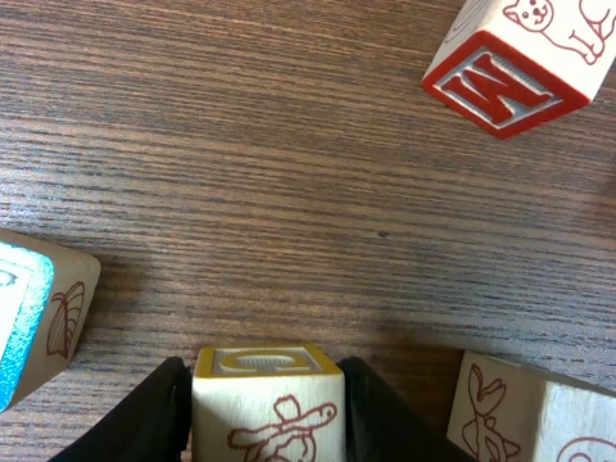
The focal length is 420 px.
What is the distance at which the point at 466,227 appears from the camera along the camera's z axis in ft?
0.384

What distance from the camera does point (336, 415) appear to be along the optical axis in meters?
0.077

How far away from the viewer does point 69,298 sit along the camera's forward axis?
0.268ft

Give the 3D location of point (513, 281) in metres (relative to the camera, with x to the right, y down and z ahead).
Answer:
(0.056, 0.014, 0.119)

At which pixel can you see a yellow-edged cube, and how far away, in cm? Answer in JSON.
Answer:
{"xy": [268, 417], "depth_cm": 7.4}

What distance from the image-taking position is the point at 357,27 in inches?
4.52

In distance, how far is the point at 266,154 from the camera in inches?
4.23

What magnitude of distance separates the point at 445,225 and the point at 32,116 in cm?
11.0

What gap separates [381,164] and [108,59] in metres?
0.075

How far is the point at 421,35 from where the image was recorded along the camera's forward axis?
119 mm

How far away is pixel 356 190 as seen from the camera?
0.112 meters

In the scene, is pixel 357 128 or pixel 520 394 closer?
pixel 520 394

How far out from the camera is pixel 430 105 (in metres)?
0.118

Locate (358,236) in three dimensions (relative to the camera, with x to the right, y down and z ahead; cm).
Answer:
(1.3, 0.2, 11.1)

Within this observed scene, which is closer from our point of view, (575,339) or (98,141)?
(98,141)

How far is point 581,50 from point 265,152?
0.072 metres

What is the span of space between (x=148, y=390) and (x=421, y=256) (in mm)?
75

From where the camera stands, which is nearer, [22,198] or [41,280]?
[41,280]
